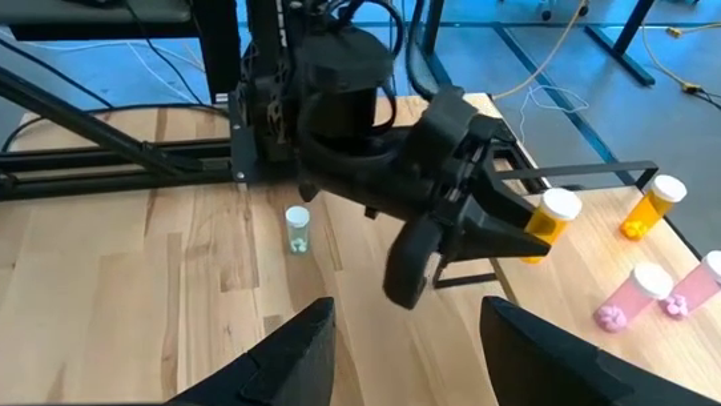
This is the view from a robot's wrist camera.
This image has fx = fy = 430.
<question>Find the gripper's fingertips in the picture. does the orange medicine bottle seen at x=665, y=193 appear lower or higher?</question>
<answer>higher</answer>
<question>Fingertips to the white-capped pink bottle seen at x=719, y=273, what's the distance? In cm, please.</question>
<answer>31.0 cm</answer>
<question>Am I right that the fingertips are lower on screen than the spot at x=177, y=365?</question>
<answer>no</answer>
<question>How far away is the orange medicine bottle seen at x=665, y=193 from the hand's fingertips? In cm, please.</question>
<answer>35.1 cm</answer>
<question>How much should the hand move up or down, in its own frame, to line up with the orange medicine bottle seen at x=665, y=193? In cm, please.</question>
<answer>3.6 cm down</answer>
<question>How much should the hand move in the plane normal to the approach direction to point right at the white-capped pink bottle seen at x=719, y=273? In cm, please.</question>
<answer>23.8 cm to the right, 7.6 cm down</answer>
